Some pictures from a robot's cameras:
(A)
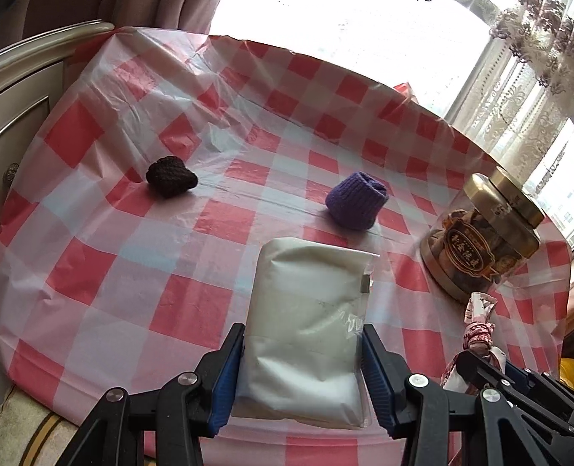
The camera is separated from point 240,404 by 83 millimeters.
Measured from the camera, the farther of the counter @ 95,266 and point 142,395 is the counter @ 95,266.
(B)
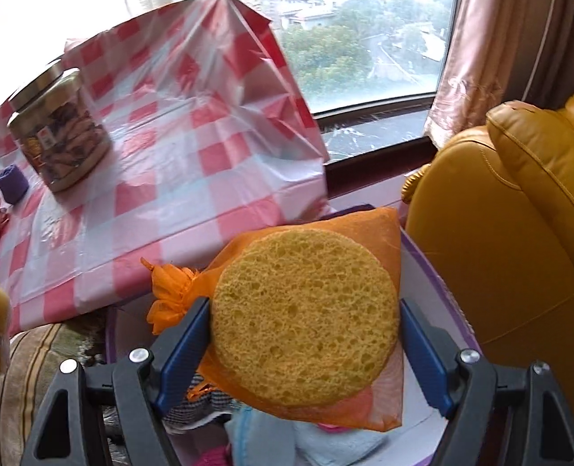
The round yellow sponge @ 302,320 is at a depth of 100 millimeters.
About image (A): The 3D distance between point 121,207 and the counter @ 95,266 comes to 79 millimeters.
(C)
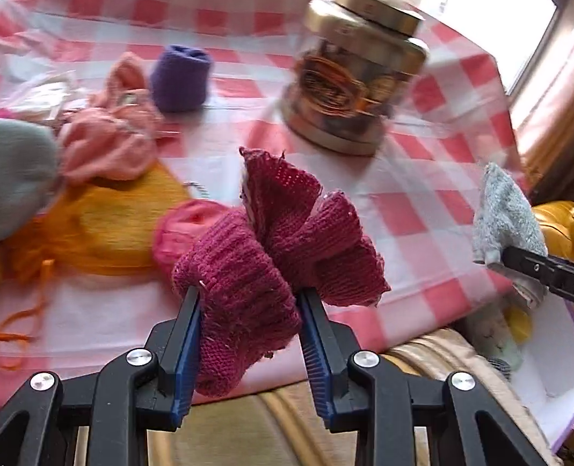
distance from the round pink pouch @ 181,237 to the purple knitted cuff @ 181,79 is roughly 184 millimeters
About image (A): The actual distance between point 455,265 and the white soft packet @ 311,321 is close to 265 millimeters.
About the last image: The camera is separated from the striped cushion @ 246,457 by 130 millimeters.
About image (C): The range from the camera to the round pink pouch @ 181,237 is 191 millimeters.
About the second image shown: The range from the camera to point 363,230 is 127 millimeters.
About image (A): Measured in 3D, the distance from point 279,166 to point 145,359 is 318 millimeters.
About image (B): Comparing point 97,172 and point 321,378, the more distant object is point 97,172.
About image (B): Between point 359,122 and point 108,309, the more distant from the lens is point 359,122.
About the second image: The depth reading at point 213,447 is 219 millimeters.
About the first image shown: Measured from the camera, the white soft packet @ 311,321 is 97 millimeters away.
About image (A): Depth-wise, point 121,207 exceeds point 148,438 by 133 millimeters.
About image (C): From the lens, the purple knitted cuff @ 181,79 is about 285 millimeters away.
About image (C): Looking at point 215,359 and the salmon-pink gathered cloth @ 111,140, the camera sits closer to point 215,359.
